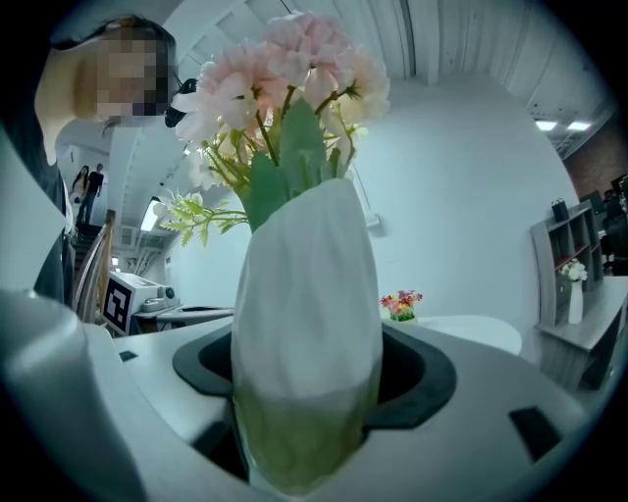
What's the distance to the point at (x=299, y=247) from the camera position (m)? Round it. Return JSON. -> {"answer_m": 0.07}
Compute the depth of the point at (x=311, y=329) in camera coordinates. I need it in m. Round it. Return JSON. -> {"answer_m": 0.06}
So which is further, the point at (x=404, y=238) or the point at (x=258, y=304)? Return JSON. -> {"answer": "point at (x=404, y=238)"}
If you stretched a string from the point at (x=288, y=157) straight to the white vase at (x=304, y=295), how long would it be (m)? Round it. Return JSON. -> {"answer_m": 0.09}
